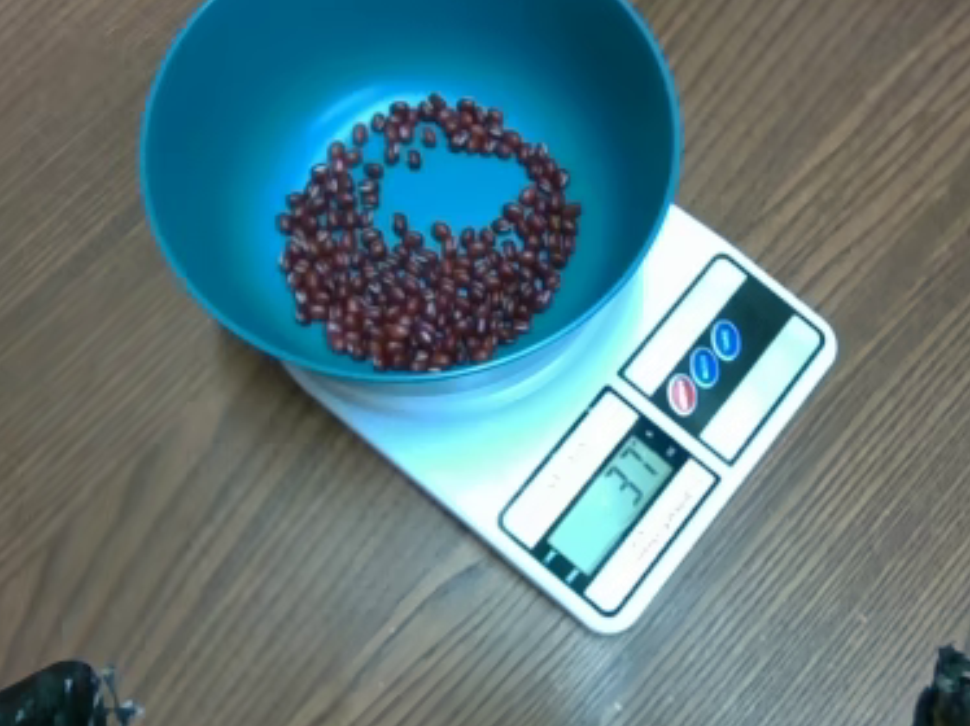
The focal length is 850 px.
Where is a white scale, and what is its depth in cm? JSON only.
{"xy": [584, 449], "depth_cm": 31.3}
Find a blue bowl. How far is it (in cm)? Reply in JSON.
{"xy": [348, 27], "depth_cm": 30.8}
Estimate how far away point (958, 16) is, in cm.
39.4
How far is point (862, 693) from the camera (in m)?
0.307
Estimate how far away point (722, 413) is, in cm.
32.1
